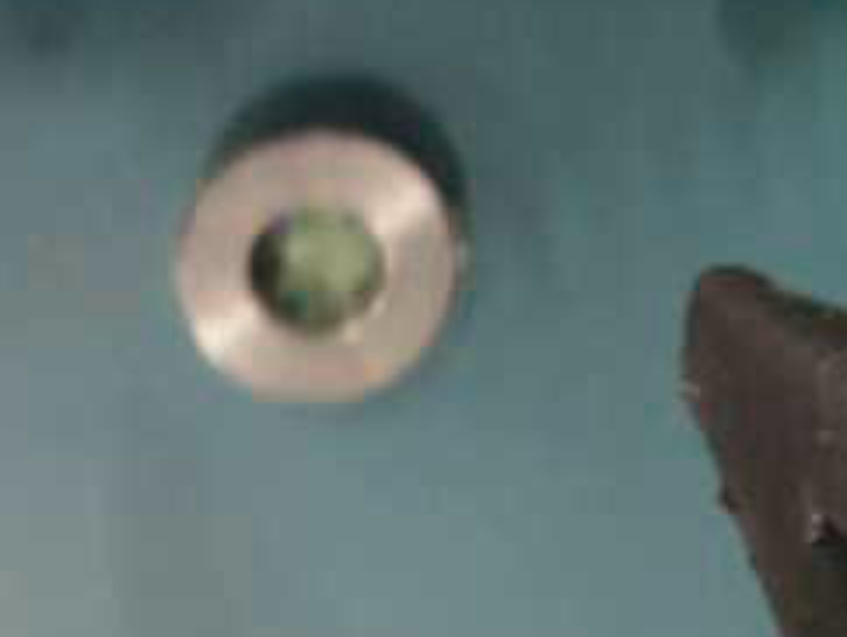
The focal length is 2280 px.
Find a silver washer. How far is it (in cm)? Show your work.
Position in the image: (323, 264)
Edges: (180, 266), (463, 266)
Apparent size = 463 - 180 = 283 px
Physical size ≈ 2.5 cm
Distance = focal length × physical size / apparent size = 2280 × 2.5 / 283 = 20.1 cm
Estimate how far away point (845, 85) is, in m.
0.199
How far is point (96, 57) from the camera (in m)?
0.199
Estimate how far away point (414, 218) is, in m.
0.201
